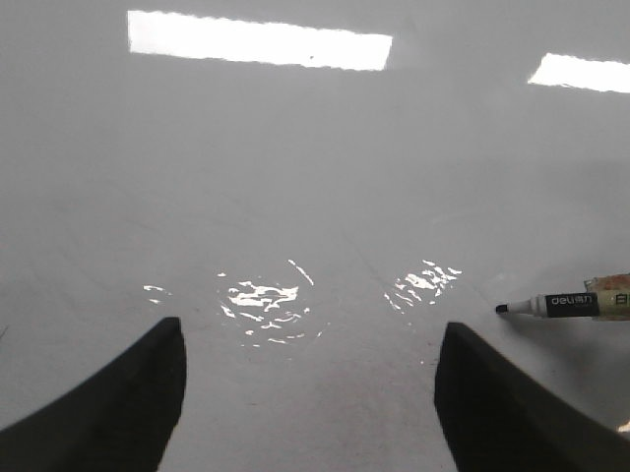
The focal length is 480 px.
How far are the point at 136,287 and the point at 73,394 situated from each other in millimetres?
165

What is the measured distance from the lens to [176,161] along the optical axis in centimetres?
24.7

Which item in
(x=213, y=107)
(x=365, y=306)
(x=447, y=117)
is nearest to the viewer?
(x=213, y=107)

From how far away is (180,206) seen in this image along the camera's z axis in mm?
247

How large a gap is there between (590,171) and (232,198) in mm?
263

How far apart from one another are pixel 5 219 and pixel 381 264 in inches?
7.57

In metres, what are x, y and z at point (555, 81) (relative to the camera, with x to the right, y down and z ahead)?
(0.170, -0.096, 0.347)

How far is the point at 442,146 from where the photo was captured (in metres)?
0.309

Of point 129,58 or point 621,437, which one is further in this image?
point 129,58

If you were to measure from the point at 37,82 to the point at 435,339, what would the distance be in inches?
10.04

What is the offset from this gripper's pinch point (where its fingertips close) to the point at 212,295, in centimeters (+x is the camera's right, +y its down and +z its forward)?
(-5.3, 0.8, 13.4)

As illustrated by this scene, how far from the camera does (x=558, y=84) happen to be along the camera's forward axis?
348 millimetres

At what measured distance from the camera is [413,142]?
302 millimetres

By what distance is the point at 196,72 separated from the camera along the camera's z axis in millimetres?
254

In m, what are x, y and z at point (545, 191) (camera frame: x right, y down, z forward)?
(0.160, -0.017, 0.339)

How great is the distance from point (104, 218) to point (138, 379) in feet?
0.548

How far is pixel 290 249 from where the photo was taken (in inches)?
10.52

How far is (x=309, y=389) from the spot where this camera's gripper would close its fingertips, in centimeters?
16.3

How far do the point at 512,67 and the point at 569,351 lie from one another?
0.199m

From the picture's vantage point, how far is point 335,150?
0.281 meters

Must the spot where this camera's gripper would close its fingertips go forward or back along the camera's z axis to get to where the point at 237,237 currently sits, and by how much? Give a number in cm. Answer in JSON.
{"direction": "forward", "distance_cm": 14.1}

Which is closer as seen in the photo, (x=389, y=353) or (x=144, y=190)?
(x=144, y=190)

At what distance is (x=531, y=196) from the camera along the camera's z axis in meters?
0.334

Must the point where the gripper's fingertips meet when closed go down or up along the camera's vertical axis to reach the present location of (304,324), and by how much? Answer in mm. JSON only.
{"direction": "down", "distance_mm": 26}

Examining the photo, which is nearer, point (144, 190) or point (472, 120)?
point (144, 190)

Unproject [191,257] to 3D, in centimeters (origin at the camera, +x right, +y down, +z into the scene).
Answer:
(-6.3, 2.1, 24.7)

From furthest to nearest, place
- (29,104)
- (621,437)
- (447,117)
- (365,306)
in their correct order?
(447,117), (365,306), (29,104), (621,437)
